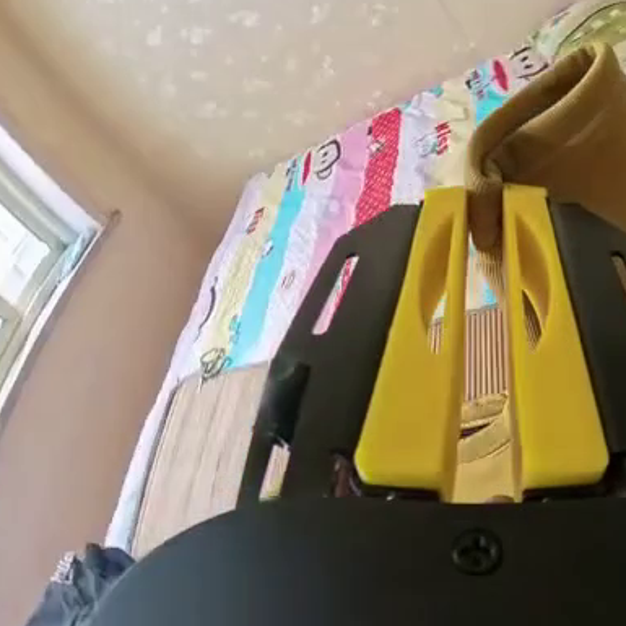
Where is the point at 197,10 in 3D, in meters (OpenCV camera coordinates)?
(-0.404, -0.839, 1.174)

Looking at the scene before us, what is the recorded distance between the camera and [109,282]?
67.64 inches

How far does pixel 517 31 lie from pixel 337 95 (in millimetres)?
562

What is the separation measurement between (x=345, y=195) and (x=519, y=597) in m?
1.141

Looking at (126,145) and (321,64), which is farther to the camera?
(126,145)

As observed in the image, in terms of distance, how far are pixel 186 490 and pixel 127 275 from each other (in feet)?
3.422

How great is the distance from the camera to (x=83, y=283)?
1651mm

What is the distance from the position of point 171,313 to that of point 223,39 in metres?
1.039

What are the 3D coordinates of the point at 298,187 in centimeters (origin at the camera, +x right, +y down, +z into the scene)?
(-5.3, -36.6, 135.5)

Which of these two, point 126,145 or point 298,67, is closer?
point 298,67

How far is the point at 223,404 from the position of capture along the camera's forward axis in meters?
1.012

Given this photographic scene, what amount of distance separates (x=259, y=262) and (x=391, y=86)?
0.613 metres

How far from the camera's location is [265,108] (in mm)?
1386

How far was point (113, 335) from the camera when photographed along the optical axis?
1691 millimetres

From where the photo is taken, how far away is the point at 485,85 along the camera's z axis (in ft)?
3.109

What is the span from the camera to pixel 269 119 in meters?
1.417

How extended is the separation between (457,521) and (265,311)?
1.051 meters

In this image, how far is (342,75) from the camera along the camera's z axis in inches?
47.21

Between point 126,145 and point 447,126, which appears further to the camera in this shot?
point 126,145

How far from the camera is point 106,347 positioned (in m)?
1.667

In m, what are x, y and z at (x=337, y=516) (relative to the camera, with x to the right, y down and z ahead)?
(0.002, 0.026, 0.059)
